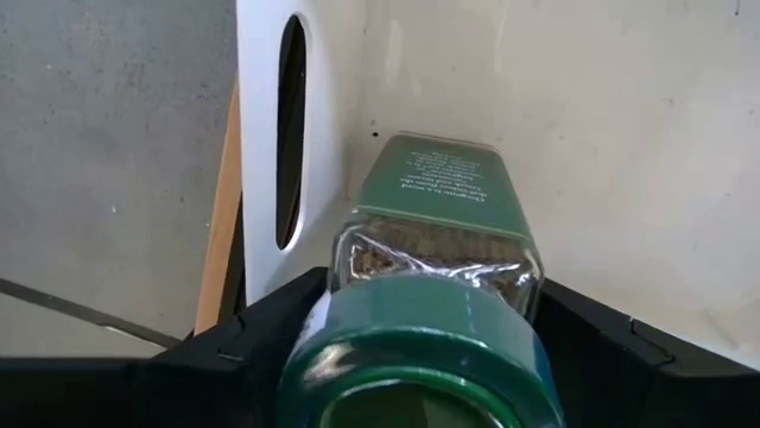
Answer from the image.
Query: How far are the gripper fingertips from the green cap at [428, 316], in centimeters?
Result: 4.8
